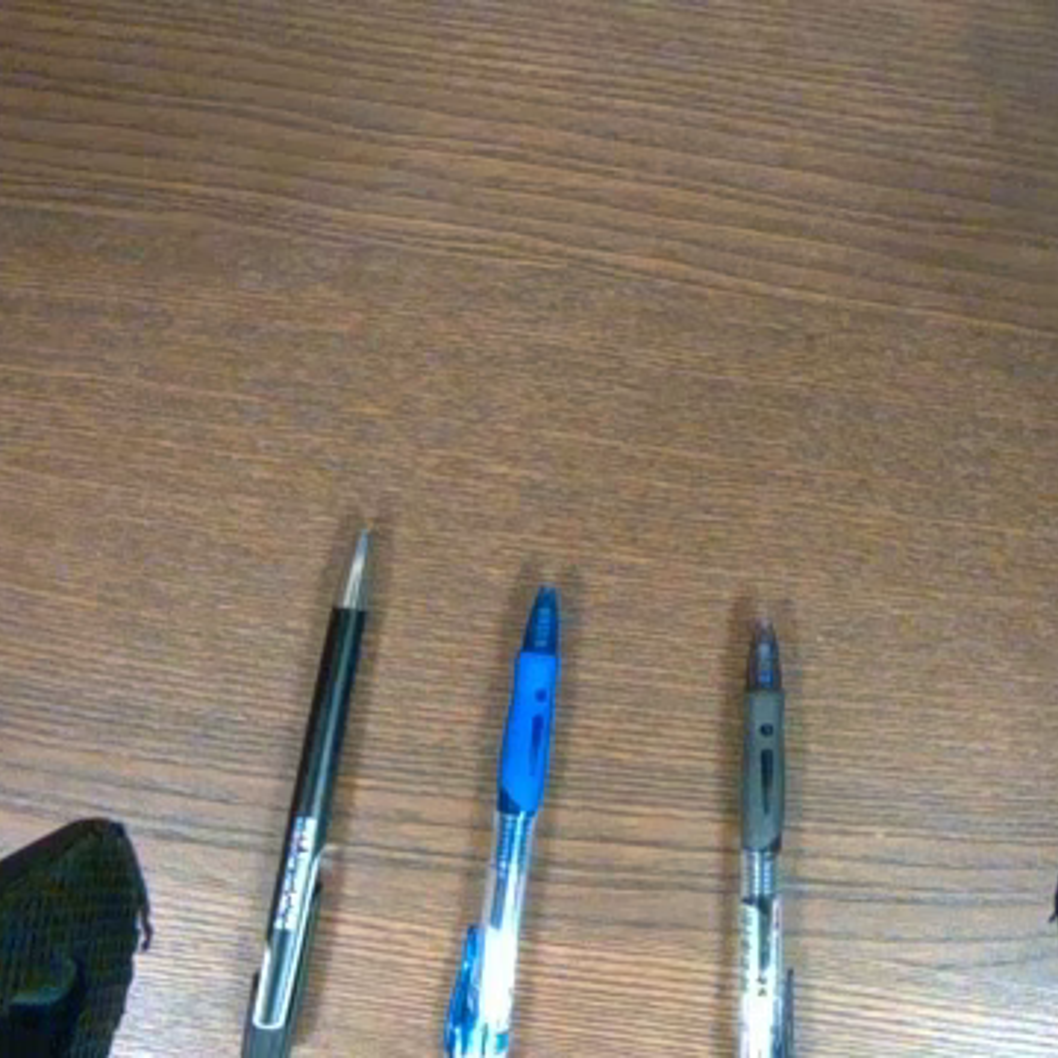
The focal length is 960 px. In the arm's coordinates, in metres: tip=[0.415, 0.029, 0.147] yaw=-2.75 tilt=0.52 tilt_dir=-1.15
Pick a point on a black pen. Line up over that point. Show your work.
Black pen: at (298, 886)
Where the gripper would land: (622, 694)
Error right in the image ≈ -0.081 m
Error up in the image ≈ -0.048 m
Image right, in the arm's axes = (cos(yaw), sin(yaw)) = (cos(-2.75), sin(-2.75)) = (-0.924, -0.382)
Image up, in the arm's axes = (-sin(yaw), cos(yaw)) = (0.382, -0.924)
Move = error right * image right + error up * image up = -0.081 * (-0.924, -0.382) + (-0.048) * (0.382, -0.924) = (0.057, 0.075) m
Target = tip + move = (0.415, 0.029) + (0.057, 0.075) = (0.472, 0.104) m
Distance to move = sqrt(0.057^2 + 0.075^2) = 0.094 m
Lined up before the move (within 0.02 m)? 0.094 >= 0.02, so no
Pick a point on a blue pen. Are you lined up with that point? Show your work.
Blue pen: at (486, 968)
Where the gripper would land: (622, 694)
Error right in the image ≈ -0.034 m
Error up in the image ≈ -0.068 m
Image right, in the arm's axes = (cos(yaw), sin(yaw)) = (cos(-2.75), sin(-2.75)) = (-0.924, -0.382)
Image up, in the arm's axes = (-sin(yaw), cos(yaw)) = (0.382, -0.924)
Move = error right * image right + error up * image up = -0.034 * (-0.924, -0.382) + (-0.068) * (0.382, -0.924) = (0.005, 0.076) m
Target = tip + move = (0.415, 0.029) + (0.005, 0.076) = (0.420, 0.105) m
Distance to move = sqrt(0.005^2 + 0.076^2) = 0.076 m
Lined up (within 0.02 m)? 0.076 >= 0.02, so no
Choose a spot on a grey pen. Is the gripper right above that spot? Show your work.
Grey pen: at (762, 971)
Where the gripper would land: (622, 694)
Error right in the image ≈ 0.036 m
Error up in the image ≈ -0.069 m
Image right, in the arm's axes = (cos(yaw), sin(yaw)) = (cos(-2.75), sin(-2.75)) = (-0.924, -0.382)
Image up, in the arm's axes = (-sin(yaw), cos(yaw)) = (0.382, -0.924)
Move = error right * image right + error up * image up = 0.036 * (-0.924, -0.382) + (-0.069) * (0.382, -0.924) = (-0.060, 0.050) m
Target = tip + move = (0.415, 0.029) + (-0.060, 0.050) = (0.355, 0.079) m
Distance to move = sqrt((-0.060)^2 + 0.050^2) = 0.078 m
Lined up (within 0.02 m)? 0.078 >= 0.02, so no
